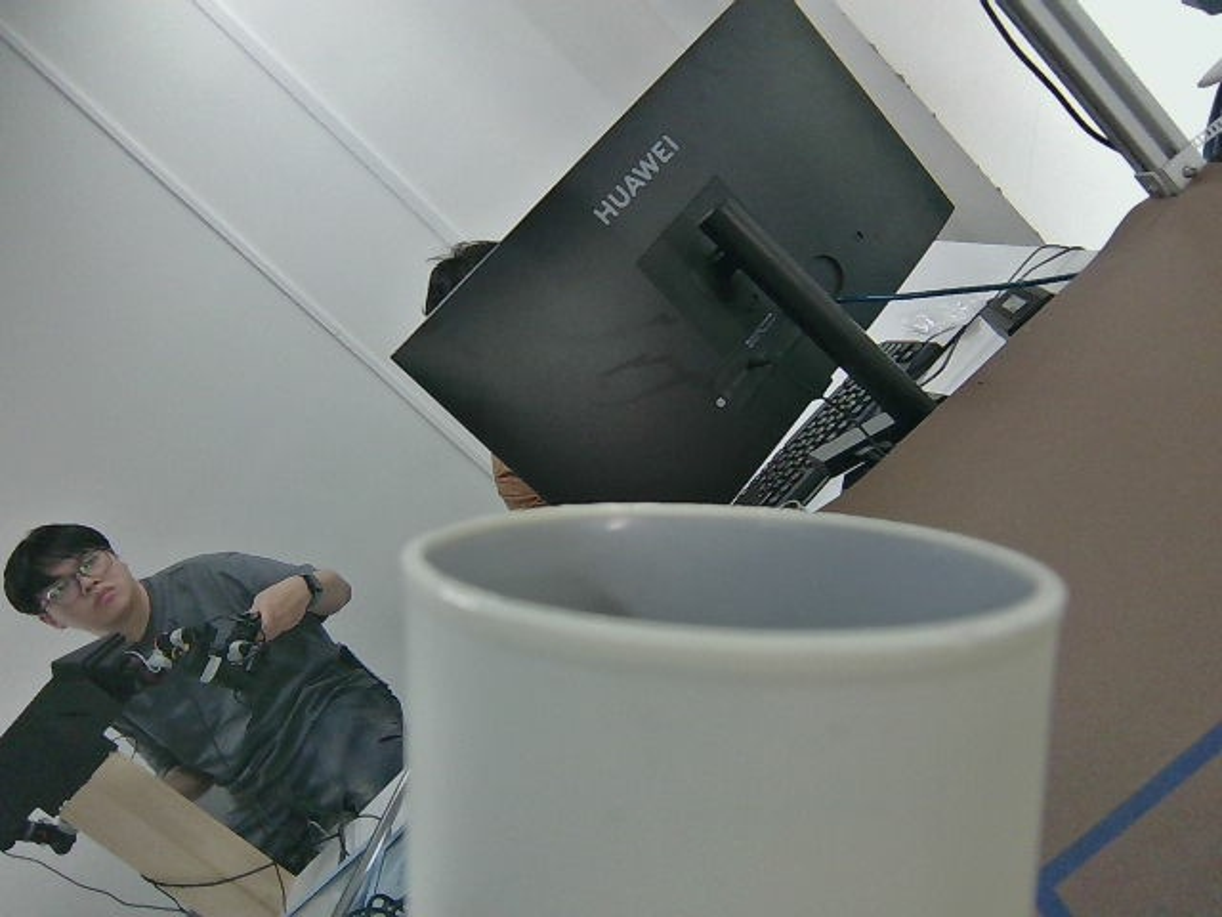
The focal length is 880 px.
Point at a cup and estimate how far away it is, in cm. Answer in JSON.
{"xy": [701, 711], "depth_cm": 9.3}
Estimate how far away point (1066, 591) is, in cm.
45.1
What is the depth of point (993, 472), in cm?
57.9
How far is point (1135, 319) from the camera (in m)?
0.574
